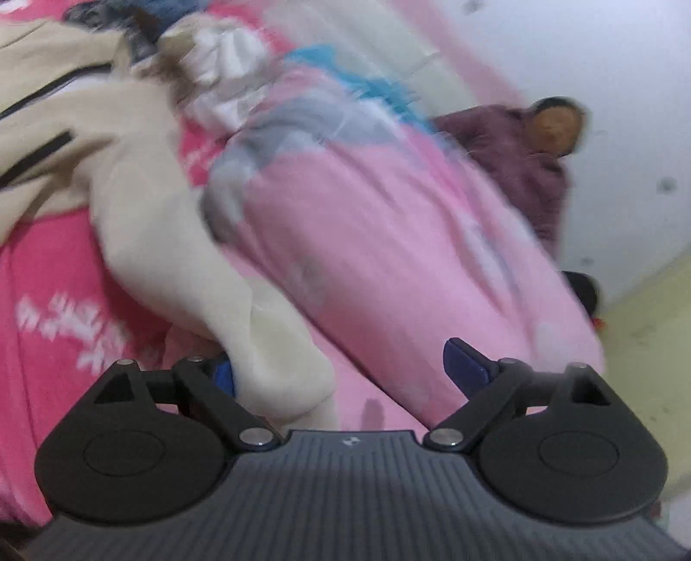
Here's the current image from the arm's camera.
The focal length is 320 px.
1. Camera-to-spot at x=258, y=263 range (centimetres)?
27.1 cm
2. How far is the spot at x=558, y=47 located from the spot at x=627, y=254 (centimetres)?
97.6 cm
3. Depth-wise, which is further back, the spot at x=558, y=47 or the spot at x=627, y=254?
The spot at x=627, y=254
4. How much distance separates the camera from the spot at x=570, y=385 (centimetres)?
6.8 cm
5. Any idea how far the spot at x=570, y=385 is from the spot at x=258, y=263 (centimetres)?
25.0 cm
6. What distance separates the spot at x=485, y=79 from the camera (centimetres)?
95.8 cm
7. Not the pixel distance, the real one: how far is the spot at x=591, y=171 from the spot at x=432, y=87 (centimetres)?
74.7 cm
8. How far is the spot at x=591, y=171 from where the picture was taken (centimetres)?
101.2 cm
